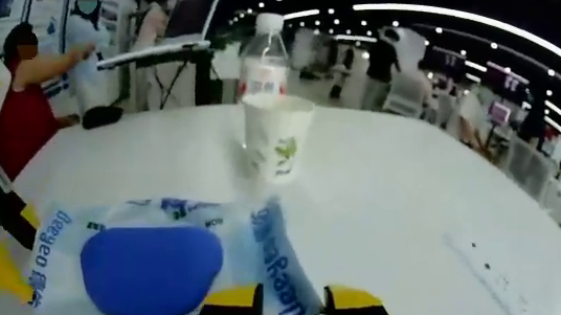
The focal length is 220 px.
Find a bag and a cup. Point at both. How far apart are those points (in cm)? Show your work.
Bag: pixel (259, 254), depth ≈ 13.4 cm
Cup: pixel (277, 118), depth ≈ 18.1 cm
Difference in the image plane ≈ 10.1 cm
Depth difference = 18.1 - 13.4 = 4.7 cm
Total distance = √(difference in the image plane² + depth difference²) = √(10.1² + 4.7²) = 11.1 cm
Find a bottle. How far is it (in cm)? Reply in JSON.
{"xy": [265, 55], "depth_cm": 21.7}
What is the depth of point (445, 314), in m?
0.116
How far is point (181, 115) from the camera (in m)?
0.367
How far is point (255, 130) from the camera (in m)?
0.192
